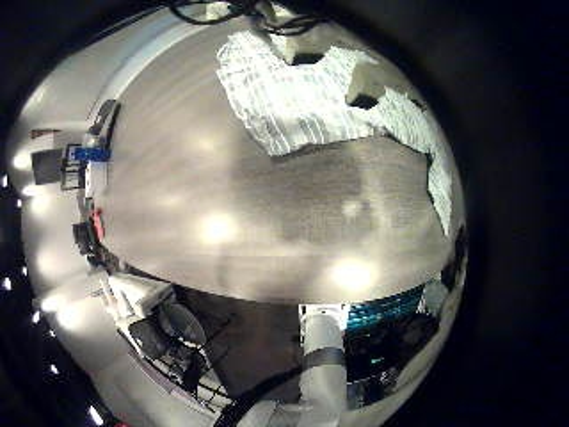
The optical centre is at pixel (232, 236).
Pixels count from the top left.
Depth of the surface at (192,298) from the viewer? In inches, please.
60.2 inches
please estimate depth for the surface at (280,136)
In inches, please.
6.6 inches
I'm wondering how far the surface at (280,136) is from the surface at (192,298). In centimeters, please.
173.3 centimeters
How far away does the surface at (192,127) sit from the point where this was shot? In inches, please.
9.5 inches
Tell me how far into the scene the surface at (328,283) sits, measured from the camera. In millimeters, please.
190 millimeters
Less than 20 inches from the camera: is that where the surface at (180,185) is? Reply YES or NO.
YES
